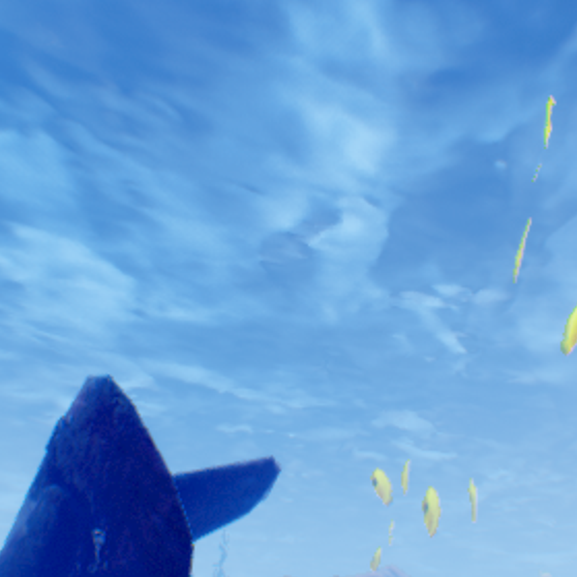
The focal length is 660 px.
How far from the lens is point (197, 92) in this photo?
1366 centimetres

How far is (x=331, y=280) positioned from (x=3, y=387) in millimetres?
15623

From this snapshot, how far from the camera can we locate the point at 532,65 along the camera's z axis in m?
12.5

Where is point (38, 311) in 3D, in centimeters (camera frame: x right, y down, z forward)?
(-800, 76, 2163)

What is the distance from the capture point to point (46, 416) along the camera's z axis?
2949 cm

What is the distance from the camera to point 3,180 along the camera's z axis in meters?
16.4

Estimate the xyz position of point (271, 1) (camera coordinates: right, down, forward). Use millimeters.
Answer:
(-262, -5048, 11821)

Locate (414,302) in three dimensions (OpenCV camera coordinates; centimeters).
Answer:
(384, 46, 1976)

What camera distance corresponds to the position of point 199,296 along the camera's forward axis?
20.3 meters

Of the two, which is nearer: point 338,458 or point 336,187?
point 336,187

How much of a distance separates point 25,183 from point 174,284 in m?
5.12

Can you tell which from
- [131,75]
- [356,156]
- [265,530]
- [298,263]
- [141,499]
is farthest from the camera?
[265,530]

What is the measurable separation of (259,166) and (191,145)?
160cm

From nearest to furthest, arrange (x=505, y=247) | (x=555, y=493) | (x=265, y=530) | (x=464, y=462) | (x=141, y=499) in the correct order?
(x=141, y=499) → (x=505, y=247) → (x=464, y=462) → (x=555, y=493) → (x=265, y=530)

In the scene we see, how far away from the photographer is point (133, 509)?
496 centimetres

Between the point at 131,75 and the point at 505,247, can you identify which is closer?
the point at 131,75

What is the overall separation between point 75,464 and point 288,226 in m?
12.1

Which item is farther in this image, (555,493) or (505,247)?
(555,493)

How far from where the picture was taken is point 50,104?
1423 cm

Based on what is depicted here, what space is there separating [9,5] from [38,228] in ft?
22.3

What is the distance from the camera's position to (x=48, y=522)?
5.69 m

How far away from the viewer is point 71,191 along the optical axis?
1654 centimetres

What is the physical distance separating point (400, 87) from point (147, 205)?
7.04 meters
